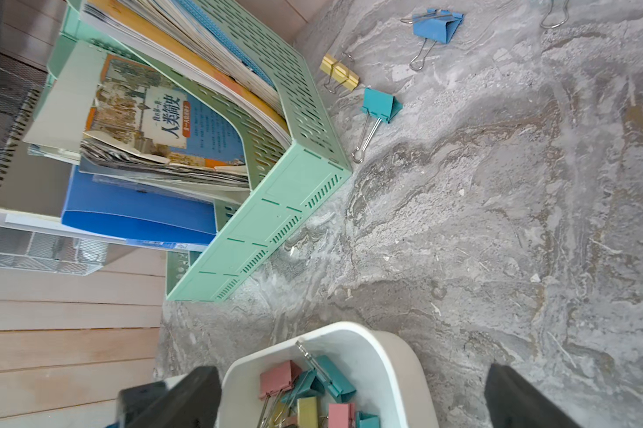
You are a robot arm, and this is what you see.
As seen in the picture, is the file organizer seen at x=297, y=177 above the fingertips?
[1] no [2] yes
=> 2
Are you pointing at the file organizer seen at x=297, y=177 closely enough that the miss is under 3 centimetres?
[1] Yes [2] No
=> 2
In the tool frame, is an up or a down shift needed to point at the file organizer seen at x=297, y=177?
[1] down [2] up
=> 1
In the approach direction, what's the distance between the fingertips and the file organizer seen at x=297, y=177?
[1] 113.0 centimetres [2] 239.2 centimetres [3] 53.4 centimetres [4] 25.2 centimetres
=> 4
